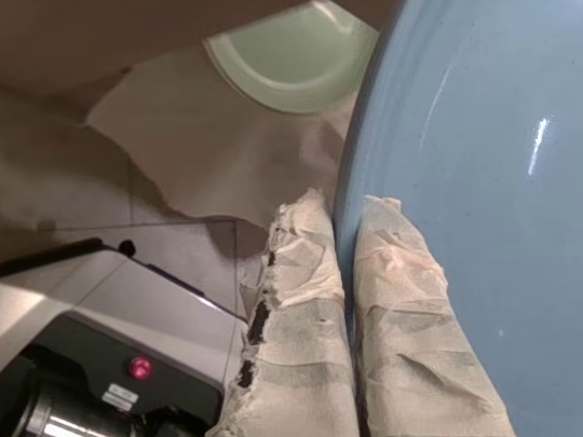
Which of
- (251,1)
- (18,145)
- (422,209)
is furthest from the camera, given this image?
(18,145)

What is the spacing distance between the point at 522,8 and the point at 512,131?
0.026 metres

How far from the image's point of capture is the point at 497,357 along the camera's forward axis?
0.554 feet

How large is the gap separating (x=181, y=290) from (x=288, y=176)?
0.832ft

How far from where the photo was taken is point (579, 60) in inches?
6.29

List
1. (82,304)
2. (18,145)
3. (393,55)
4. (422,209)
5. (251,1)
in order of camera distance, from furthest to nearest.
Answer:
1. (18,145)
2. (82,304)
3. (251,1)
4. (422,209)
5. (393,55)

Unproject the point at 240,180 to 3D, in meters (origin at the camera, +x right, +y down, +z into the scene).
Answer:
(-0.057, -0.041, 0.782)

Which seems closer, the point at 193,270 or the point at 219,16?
the point at 219,16

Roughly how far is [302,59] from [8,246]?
594 mm

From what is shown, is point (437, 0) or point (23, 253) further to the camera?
point (23, 253)

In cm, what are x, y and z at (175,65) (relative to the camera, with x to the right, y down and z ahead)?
(-10.6, -13.8, 64.6)

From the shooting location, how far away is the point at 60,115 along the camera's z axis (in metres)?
1.055

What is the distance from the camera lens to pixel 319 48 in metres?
0.688

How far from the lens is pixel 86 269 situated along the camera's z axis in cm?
86.2

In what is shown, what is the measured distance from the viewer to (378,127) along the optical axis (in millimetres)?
130

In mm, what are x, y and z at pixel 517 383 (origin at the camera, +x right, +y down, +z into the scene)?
(56, 41, 171)

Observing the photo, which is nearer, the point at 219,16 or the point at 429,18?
the point at 429,18

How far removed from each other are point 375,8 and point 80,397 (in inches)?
30.05

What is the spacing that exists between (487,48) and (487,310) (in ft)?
0.195

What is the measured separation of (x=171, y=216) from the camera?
45.30 inches

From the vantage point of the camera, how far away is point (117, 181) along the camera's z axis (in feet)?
3.636

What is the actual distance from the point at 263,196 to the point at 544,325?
2.097 feet

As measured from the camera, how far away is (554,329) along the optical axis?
6.79 inches
